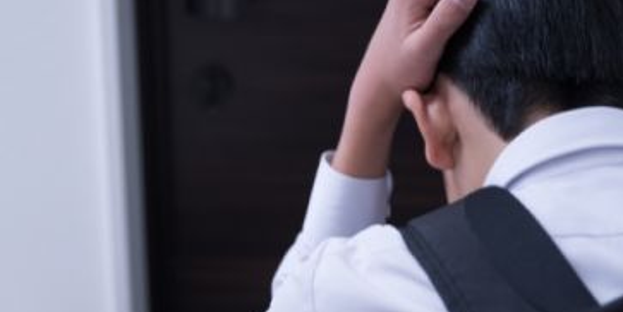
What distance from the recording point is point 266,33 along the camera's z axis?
1.55 m

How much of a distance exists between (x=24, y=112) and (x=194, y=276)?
42 cm

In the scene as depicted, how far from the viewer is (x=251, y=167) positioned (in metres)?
1.65

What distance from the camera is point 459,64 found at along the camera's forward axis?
27.4 inches

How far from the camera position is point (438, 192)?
63.9 inches

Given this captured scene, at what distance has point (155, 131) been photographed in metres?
1.62

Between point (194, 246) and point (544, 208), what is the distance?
1.18 metres

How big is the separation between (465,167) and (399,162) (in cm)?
87

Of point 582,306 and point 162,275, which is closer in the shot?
point 582,306

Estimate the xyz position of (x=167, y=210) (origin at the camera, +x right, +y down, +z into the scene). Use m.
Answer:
(-0.26, 0.10, 1.68)

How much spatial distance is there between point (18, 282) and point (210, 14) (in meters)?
0.58

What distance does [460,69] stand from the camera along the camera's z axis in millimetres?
695

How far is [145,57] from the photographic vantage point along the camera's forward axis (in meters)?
1.57

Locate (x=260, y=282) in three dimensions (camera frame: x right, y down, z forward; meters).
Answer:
(-0.09, 0.23, 1.72)

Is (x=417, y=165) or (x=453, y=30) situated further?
(x=417, y=165)

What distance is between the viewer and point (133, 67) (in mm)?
1528

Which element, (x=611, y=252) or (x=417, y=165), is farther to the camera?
(x=417, y=165)

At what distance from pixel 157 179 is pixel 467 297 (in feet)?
3.86

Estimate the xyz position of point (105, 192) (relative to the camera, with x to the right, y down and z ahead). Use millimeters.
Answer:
(-347, 62, 1597)

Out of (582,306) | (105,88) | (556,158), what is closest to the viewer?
(582,306)

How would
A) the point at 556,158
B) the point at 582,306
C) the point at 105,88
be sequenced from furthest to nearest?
the point at 105,88 > the point at 556,158 > the point at 582,306

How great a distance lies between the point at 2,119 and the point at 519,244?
1207 mm

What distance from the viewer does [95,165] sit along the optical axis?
5.21ft
